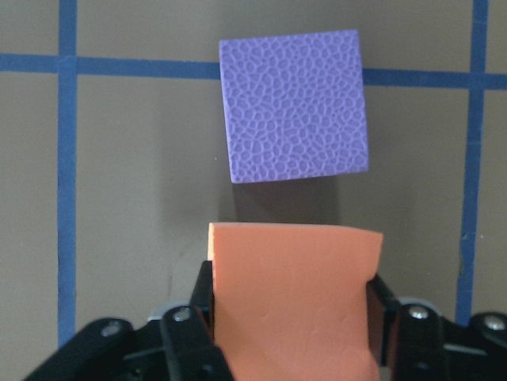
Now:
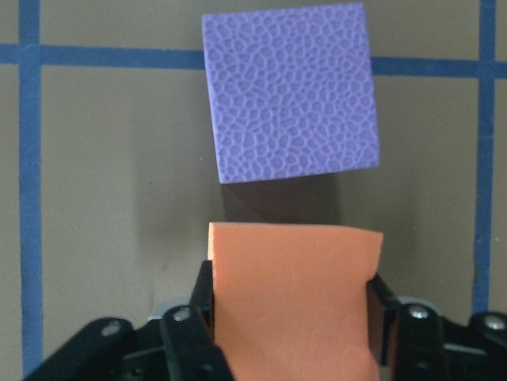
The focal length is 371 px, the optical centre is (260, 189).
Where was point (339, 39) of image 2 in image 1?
[336, 61]
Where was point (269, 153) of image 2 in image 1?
[274, 158]
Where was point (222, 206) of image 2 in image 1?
[233, 202]
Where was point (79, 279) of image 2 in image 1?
[108, 262]
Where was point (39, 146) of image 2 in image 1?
[74, 146]
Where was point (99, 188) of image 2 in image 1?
[126, 183]
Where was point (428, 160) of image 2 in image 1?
[420, 164]
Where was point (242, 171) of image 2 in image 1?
[251, 173]
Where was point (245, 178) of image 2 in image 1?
[252, 180]
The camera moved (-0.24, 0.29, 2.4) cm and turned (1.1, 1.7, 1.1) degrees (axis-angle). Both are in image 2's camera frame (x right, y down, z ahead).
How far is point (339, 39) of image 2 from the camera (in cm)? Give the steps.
In image 1: (336, 61)
Lens distortion: small
Without the rotation = (336, 61) rotated by (-1.1, -1.7, -1.1) degrees = (322, 68)
Disparity in y = 68 - 39 = 29 px
Pixels from centre = 68 - 189 = -121 px
Depth = (focal length × move down - pixels from centre × move ahead) / disparity = (371 × 0.29 - (-121) × 2.4) / 29 = (107.59 - (-290.4)) / 29 = 397.99 / 29 = 13.7 cm
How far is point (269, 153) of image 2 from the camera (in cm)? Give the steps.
In image 1: (274, 158)
Lens distortion: small
Without the rotation = (274, 158) rotated by (-1.1, -1.7, -1.1) degrees = (262, 165)
Disparity in y = 165 - 153 = 12 px
Pixels from centre = 165 - 189 = -24 px
Depth = (focal length × move down - pixels from centre × move ahead) / disparity = (371 × 0.29 - (-24) × 2.4) / 12 = (107.59 - (-57.6)) / 12 = 165.19 / 12 = 13.8 cm
